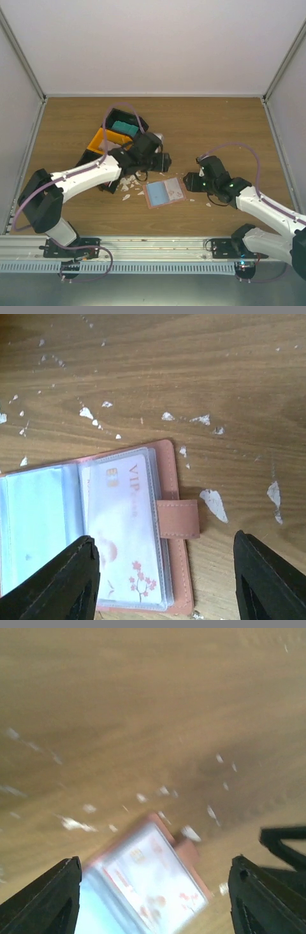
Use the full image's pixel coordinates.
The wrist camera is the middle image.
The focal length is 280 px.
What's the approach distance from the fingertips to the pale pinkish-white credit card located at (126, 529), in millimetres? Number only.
60
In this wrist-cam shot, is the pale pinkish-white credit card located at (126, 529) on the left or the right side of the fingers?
left
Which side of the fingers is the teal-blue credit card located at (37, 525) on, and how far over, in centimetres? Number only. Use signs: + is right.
-9.3
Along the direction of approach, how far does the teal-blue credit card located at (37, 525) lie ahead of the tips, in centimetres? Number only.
8.5
